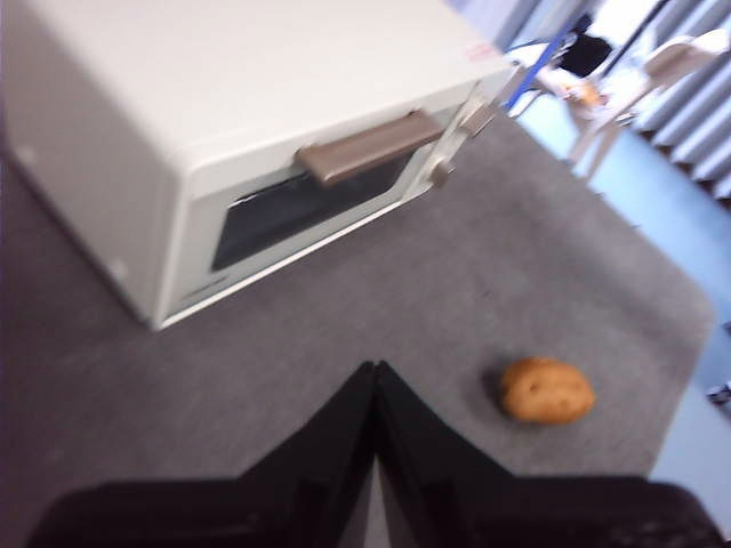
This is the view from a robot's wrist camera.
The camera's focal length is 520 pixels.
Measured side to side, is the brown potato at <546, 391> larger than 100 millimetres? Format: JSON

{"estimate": false}

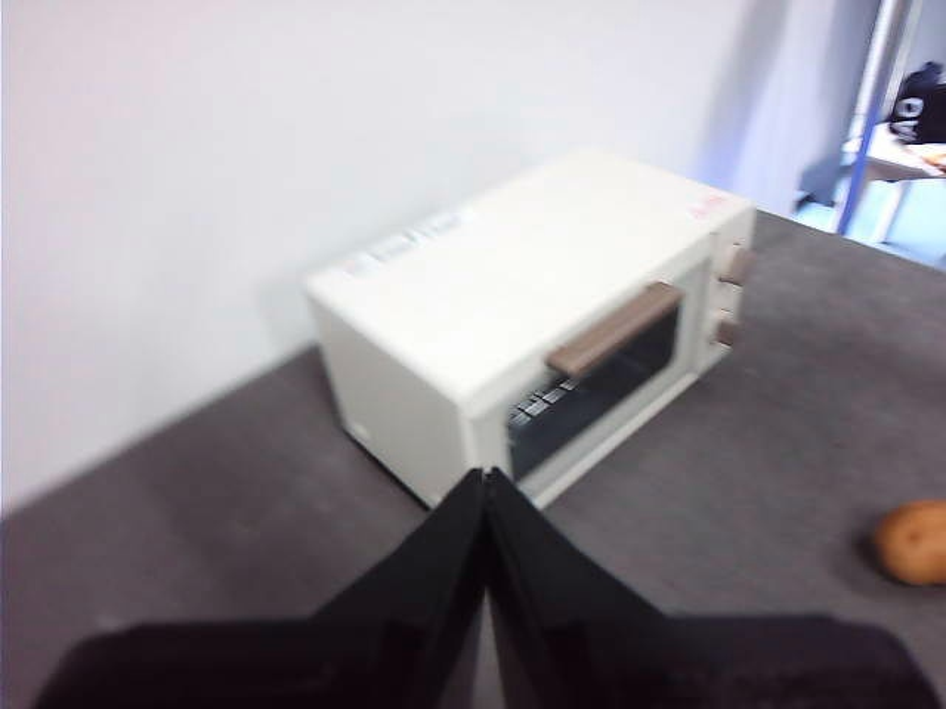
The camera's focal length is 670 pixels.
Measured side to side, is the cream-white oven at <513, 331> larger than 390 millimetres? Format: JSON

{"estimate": false}

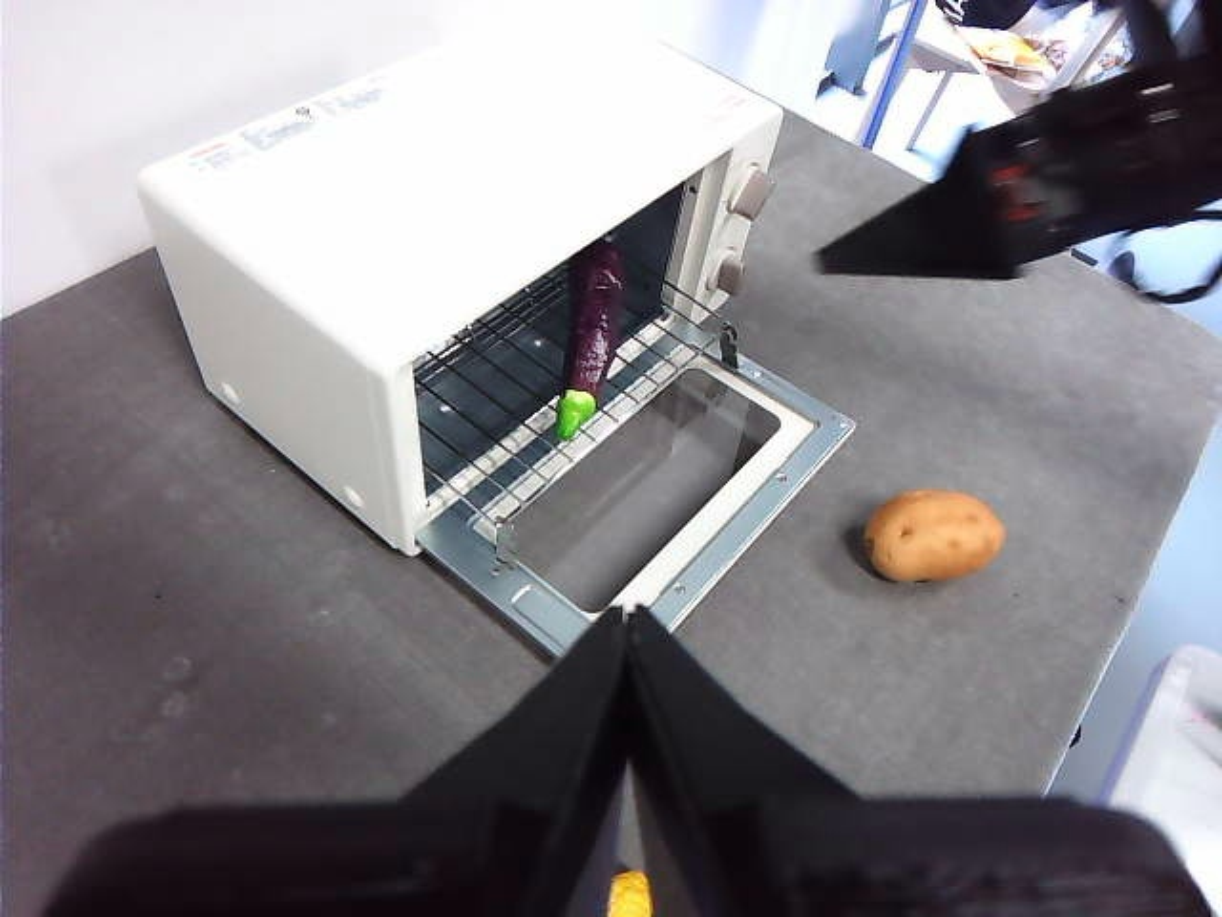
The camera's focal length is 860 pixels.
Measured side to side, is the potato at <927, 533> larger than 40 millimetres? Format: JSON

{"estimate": true}

